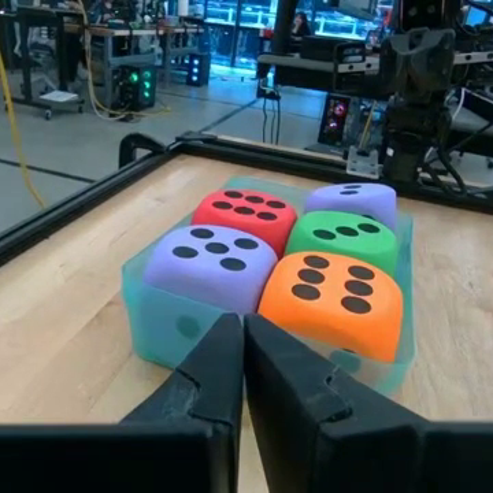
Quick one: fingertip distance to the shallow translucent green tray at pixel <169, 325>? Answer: That's about 7.3 in.
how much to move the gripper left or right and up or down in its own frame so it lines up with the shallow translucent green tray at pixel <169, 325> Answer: The gripper should go 1.2 in to the left and 3.5 in down.
